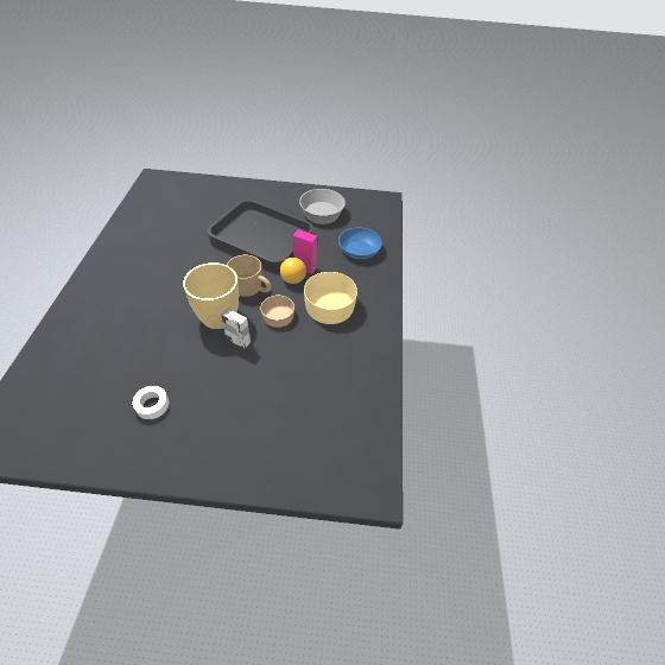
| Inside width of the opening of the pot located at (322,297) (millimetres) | 106 millimeters |
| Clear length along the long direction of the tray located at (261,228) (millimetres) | 200 millimeters |
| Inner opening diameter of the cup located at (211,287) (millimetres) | 93 millimeters |
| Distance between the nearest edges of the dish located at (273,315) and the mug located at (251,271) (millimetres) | 16 millimeters |
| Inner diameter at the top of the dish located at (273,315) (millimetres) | 66 millimeters |
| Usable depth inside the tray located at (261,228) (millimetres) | 24 millimeters |
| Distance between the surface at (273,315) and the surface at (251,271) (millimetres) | 129 millimeters |
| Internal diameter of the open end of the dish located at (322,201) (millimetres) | 110 millimeters |
